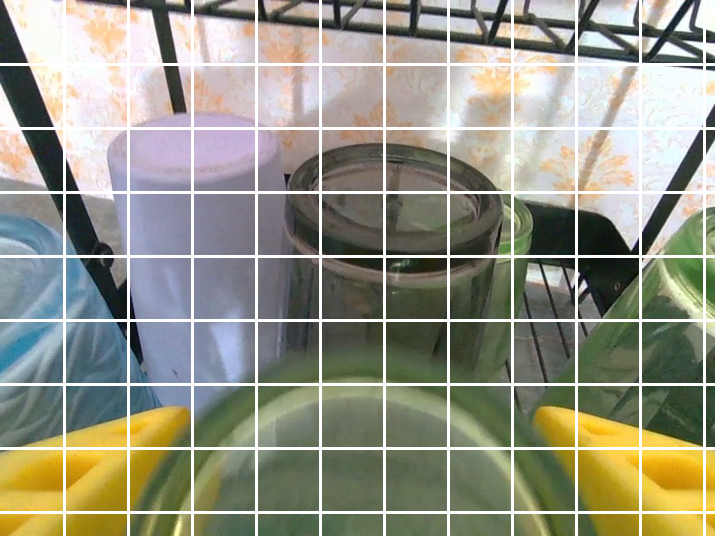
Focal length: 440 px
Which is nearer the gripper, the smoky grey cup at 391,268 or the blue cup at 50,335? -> the smoky grey cup
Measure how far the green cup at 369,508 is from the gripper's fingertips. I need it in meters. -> roughly 0.025 m
